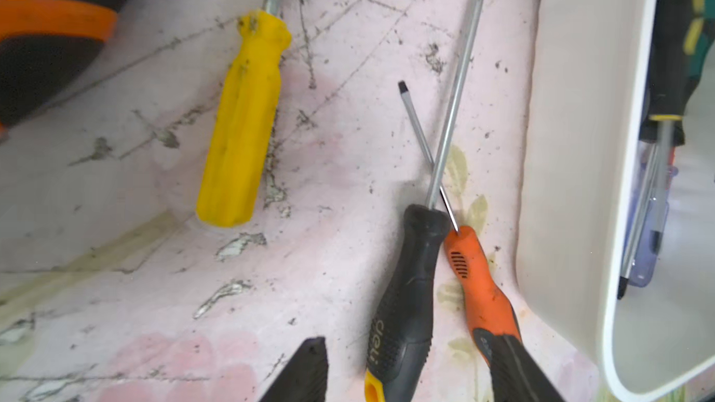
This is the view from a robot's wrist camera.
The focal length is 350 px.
how far do the fingers have to go forward to get to the orange-grip screwdriver located at (19, 31)
I need it in mm. A rough figure will do. Answer in JSON.

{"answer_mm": 23}

Forward gap along the tool axis between gripper tips and the black-and-yellow screwdriver located at (400, 337), in mm? A rough figure will do. Answer in JSON.

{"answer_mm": 37}

What left/right and up/down correction puts the orange-grip screwdriver located at (19, 31) dead ahead of the jaws, in mm? A rough figure will do. Answer in JSON. Use signs: + is right and down.

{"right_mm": -92, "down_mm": -76}

left/right distance from the fingertips to the black-and-yellow screwdriver located at (400, 337)
I need it in mm. A rough figure will do. Answer in JSON. Positive means right.

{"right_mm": -4}

